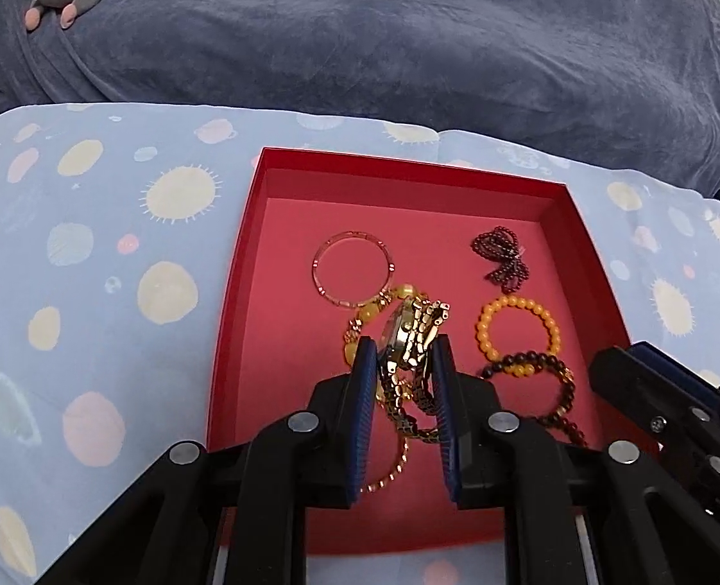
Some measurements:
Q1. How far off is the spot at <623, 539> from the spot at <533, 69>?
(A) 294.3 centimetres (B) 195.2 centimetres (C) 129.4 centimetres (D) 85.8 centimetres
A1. D

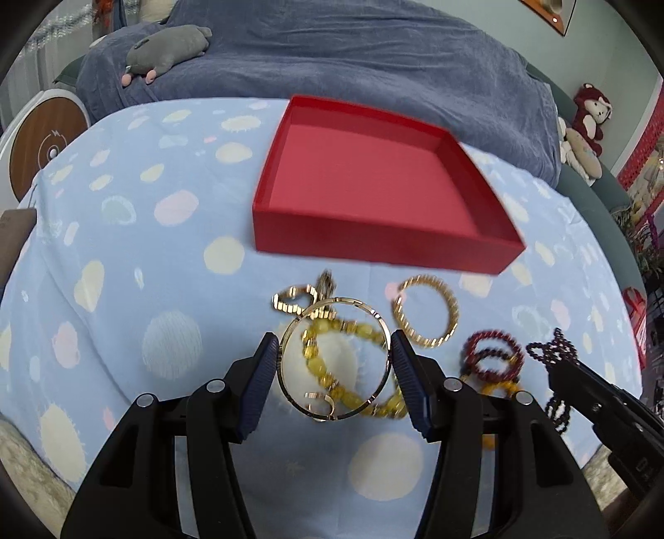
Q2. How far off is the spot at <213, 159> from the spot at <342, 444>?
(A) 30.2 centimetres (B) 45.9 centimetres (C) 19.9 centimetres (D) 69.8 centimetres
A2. A

